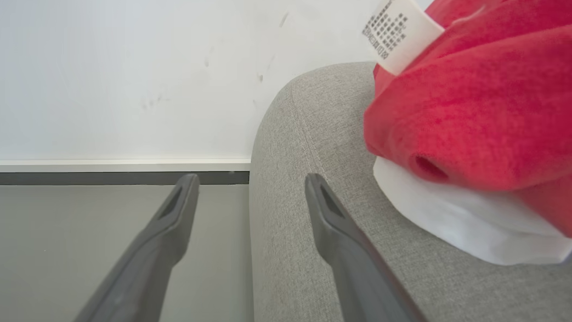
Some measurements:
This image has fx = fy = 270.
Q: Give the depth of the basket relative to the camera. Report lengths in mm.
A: not found
Q: Give the pixel coordinates of a small white sewn-in label.
A: x=395, y=28
